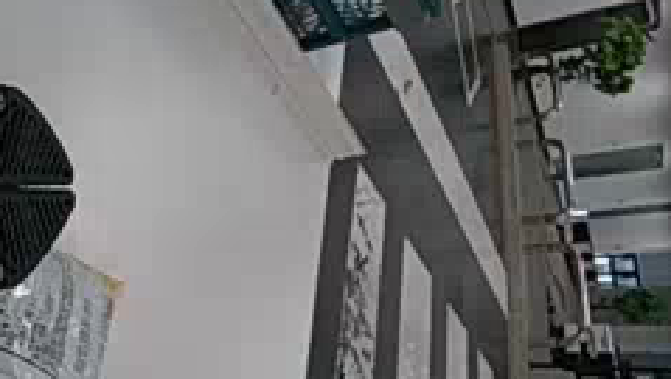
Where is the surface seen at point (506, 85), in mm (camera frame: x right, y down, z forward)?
(2105, -1301, 7889)

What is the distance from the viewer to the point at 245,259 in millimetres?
512

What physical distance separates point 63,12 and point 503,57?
27.102ft

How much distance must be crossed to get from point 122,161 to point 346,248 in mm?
2363

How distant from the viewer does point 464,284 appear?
482.7cm

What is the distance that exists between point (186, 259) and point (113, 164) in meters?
0.096

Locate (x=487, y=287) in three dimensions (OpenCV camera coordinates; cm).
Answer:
(132.5, 87.2, 562.2)

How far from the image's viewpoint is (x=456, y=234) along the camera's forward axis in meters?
4.796

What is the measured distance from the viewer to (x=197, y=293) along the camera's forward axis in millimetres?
444

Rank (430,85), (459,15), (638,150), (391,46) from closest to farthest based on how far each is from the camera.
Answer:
(391,46) < (430,85) < (459,15) < (638,150)

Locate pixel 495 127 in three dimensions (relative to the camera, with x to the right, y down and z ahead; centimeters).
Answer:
(184.7, -72.8, 741.1)

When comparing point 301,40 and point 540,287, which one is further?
point 540,287

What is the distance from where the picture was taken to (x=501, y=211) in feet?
22.761

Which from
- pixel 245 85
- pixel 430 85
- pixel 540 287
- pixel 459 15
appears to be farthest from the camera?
pixel 540 287

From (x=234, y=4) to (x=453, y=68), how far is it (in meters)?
5.279

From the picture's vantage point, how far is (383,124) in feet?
11.356

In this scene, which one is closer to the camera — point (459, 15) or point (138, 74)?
point (138, 74)

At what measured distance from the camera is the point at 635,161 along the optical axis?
1171.8 cm

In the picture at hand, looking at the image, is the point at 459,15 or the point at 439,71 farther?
the point at 459,15

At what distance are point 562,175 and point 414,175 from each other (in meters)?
6.837

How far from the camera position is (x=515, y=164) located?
7.332 meters

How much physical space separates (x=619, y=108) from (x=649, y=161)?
142.0 cm

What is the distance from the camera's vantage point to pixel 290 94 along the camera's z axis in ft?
2.041
